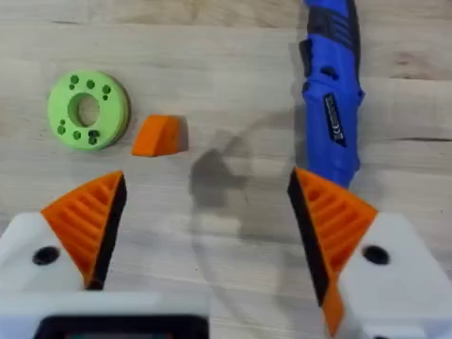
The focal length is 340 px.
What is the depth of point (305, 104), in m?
0.327
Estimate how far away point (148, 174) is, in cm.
38.5
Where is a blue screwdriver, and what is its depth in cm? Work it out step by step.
Pixel: (331, 89)
Endpoints: (303, 94), (362, 91)
Span in the image = √((362 − 303)² + (94 − 91)²) = 59 px
Real span ≈ 5.3 cm
Distance from the camera = focal length × real span / span in the image = 340 × 5.3 / 59 = 30.5 cm
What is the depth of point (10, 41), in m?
0.401
